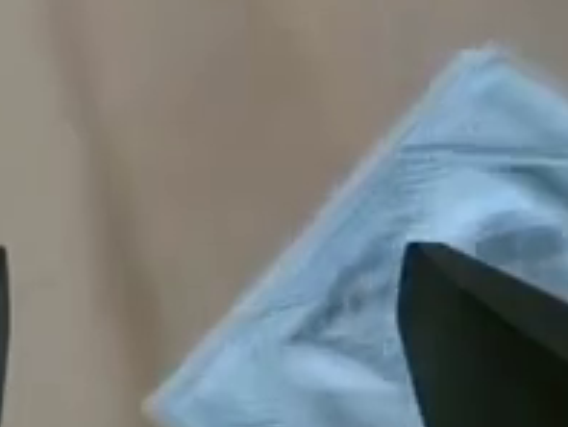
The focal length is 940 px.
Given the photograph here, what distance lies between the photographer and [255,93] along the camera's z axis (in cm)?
20.8

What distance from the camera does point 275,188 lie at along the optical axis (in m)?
0.199

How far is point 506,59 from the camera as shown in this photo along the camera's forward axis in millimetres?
200

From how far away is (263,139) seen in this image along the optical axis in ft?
0.668

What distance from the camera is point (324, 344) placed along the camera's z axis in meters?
0.183

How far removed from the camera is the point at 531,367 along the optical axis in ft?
0.274

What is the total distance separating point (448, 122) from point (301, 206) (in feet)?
0.111

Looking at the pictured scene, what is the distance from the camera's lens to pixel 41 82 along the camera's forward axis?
0.716ft

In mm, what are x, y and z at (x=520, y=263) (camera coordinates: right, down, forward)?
(42, 9, 182)

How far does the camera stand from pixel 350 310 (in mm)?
184

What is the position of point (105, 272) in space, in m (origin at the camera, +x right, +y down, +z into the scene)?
(-0.039, 0.013, 0.199)

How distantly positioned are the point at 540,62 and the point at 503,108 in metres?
0.013

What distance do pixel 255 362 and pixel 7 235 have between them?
2.53 inches

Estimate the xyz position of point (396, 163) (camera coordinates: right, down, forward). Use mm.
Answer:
(21, -11, 195)

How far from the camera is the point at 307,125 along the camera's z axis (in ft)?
0.666
